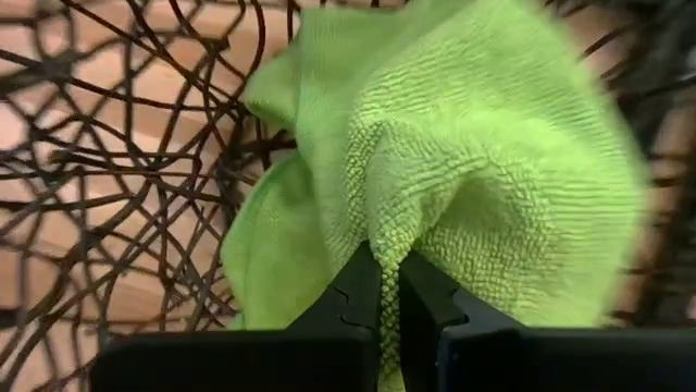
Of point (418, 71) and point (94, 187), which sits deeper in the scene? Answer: Looks like point (94, 187).
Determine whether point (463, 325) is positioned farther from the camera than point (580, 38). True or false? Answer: false
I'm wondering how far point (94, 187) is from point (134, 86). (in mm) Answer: That's roughly 58 millimeters.
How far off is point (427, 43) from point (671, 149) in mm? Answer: My estimate is 160 millimeters.
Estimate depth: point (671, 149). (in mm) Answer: The depth is 181 millimeters.
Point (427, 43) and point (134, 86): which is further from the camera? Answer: It's point (134, 86).
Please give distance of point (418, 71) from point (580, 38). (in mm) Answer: It comes to 126 millimeters.
